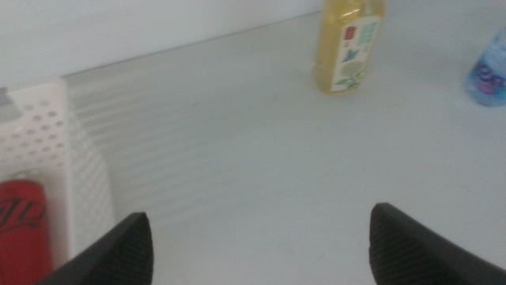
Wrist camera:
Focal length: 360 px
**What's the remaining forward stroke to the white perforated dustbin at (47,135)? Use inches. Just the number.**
10.3

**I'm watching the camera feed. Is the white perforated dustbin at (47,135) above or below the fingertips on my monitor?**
above

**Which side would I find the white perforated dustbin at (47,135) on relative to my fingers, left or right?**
left

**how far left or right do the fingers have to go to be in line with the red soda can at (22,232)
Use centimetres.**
left by 22.2

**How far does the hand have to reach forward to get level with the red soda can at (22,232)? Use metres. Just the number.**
0.187

